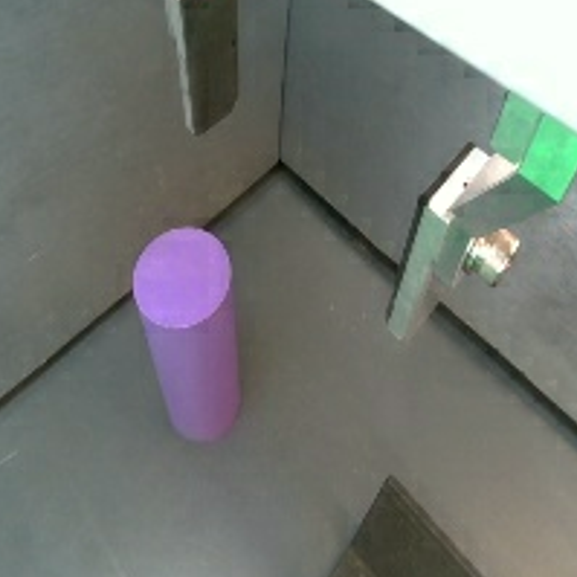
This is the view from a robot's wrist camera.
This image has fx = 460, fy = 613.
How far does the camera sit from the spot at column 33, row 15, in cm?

30 centimeters.

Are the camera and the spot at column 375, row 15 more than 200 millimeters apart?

Yes.

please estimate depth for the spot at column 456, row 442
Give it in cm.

30 centimeters.

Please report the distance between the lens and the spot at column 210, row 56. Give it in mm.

141 millimeters.

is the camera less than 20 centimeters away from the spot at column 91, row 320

No.

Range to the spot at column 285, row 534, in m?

0.27 meters.

